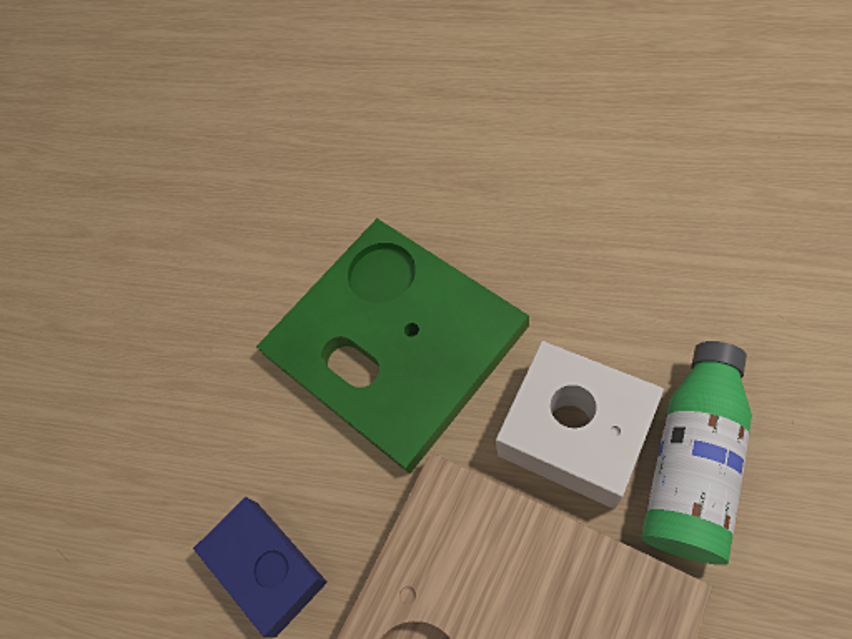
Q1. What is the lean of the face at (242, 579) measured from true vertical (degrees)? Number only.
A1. 90

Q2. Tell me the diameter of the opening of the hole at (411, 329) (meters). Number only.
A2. 0.01

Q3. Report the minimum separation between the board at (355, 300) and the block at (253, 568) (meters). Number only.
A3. 0.08

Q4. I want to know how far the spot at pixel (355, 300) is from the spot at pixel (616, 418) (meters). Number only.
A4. 0.20

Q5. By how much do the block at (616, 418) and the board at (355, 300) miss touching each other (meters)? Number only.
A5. 0.02

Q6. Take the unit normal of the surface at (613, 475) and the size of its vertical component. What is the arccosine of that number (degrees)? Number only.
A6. 0

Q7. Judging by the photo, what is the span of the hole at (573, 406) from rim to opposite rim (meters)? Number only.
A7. 0.03

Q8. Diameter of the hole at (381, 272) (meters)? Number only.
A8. 0.05

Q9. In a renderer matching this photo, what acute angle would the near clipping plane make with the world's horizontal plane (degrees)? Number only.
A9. 27

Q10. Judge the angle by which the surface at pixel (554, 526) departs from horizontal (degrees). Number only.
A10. 0

